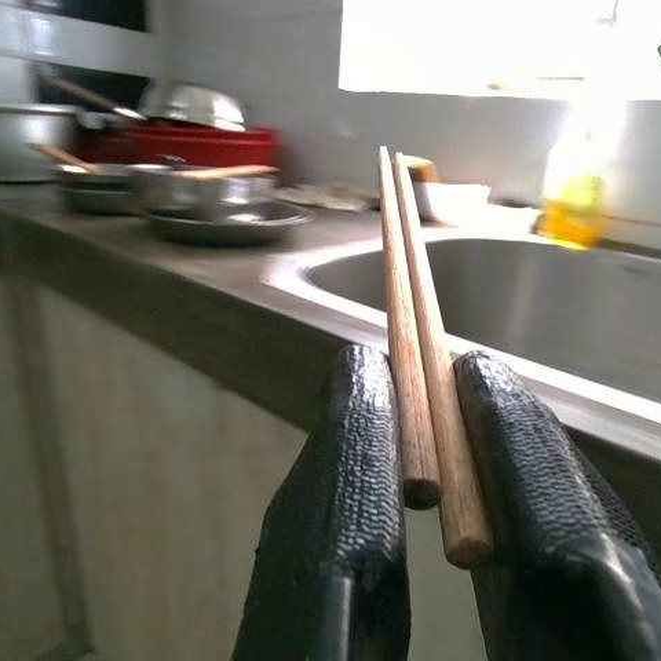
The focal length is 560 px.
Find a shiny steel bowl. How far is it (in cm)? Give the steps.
Pixel: (179, 102)
Edge pixels: (143, 96), (241, 112)
Size in pixels = sqrt((241 - 143)^2 + (112 - 96)^2) = 99 px
Actual size ≈ 16.6 cm
Distance = focal length * actual size / size in pixels = 560 * 16.6 / 99 = 93.9 cm
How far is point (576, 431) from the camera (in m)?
0.25
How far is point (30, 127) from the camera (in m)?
0.87
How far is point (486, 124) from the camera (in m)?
0.84
